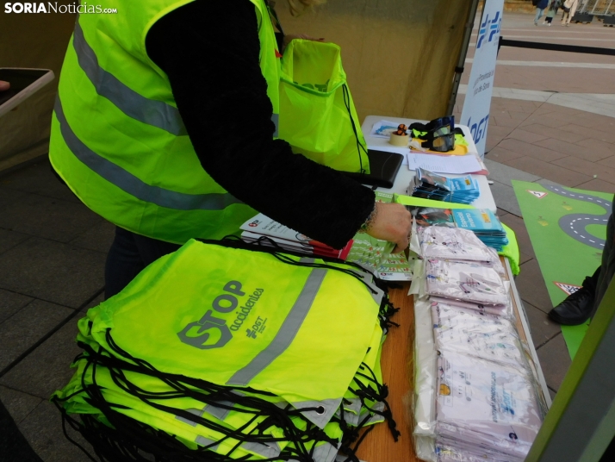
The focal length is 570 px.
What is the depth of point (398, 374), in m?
1.263
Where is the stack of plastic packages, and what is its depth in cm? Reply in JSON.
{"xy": [468, 354], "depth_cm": 122.8}
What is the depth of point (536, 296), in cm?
279.6
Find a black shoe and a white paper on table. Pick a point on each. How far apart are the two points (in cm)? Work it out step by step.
Black shoe: at (574, 309), depth ≈ 260.0 cm
White paper on table: at (444, 163), depth ≈ 216.9 cm
Offset in the image plane ≈ 92.3 cm
Depth offset = 260.0 − 216.9 = 43.1 cm
Distance = √(offset in the image plane² + depth offset²) = √(92.3² + 43.1²) = 101.9 cm
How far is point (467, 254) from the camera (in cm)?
147.6
